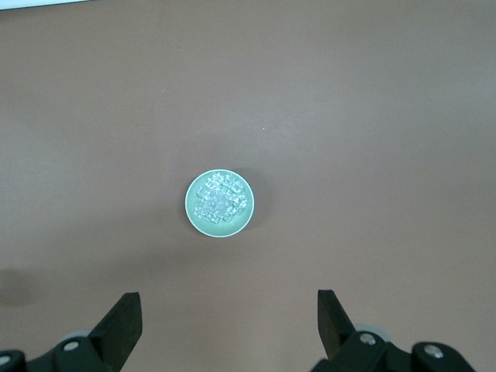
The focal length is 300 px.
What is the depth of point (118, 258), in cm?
63.8
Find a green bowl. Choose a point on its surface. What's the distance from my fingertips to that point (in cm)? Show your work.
Where the fingertips would meet: at (230, 296), depth ≈ 16.4 cm
Green bowl: at (225, 229), depth ≈ 61.0 cm
Forward = object depth - fingertip depth = 61.0 - 16.4 = 44.6 cm
Right of the fingertips ≈ -3.9 cm
Down from the fingertips ≈ 2.5 cm
Straight-line distance = √(forward² + right² + down²) = √(44.6² + (-3.9)² + 2.5²) = 44.8 cm
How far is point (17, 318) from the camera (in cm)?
63.9
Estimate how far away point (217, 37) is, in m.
0.612
